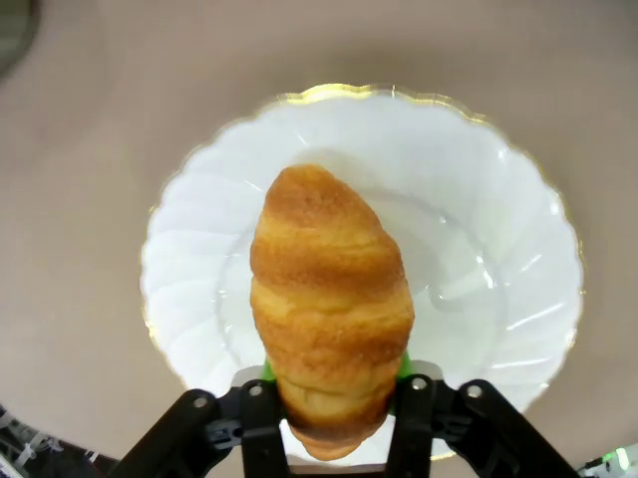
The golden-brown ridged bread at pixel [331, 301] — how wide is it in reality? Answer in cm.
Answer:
approximately 4.6 cm
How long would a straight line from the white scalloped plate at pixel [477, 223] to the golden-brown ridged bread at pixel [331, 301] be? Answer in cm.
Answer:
approximately 7.2 cm
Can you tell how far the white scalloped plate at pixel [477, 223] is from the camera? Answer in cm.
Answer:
approximately 13.1 cm
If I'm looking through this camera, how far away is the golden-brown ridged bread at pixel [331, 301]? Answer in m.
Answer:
approximately 0.096 m
